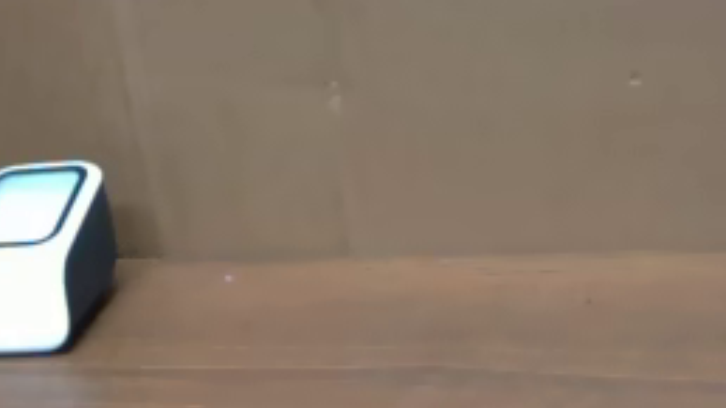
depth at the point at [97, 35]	64 cm
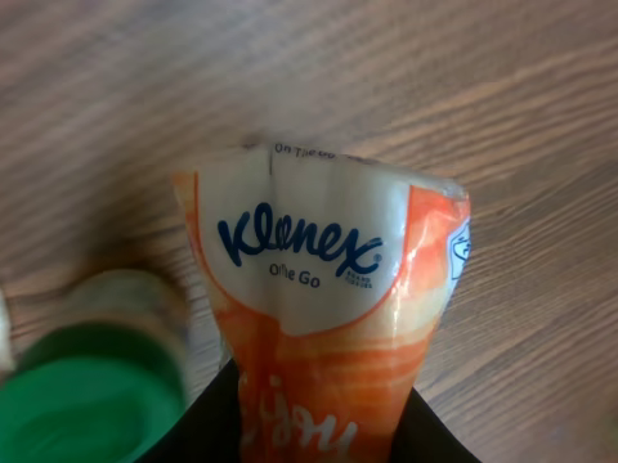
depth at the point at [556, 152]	24 cm
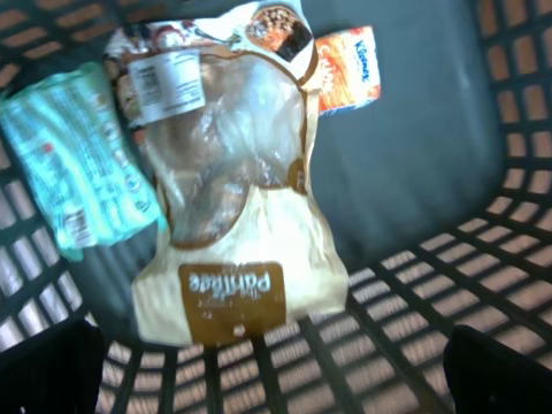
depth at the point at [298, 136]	24 cm
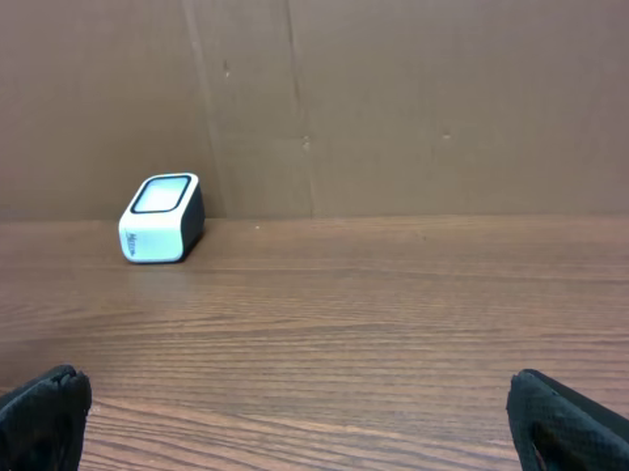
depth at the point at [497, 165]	57 cm
